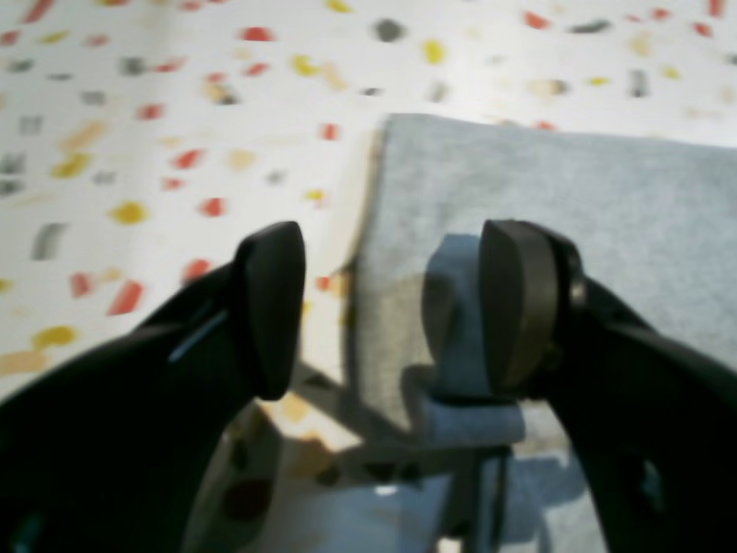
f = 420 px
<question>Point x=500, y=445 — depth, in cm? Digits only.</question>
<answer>11.5</answer>
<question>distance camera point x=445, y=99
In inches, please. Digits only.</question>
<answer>6.4</answer>
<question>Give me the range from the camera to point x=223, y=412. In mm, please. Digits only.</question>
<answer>81</answer>
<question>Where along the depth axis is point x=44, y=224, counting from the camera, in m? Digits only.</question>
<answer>0.153</answer>
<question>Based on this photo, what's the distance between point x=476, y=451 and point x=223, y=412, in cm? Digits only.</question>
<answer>7.3</answer>
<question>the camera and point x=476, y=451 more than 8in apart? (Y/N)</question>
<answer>N.</answer>
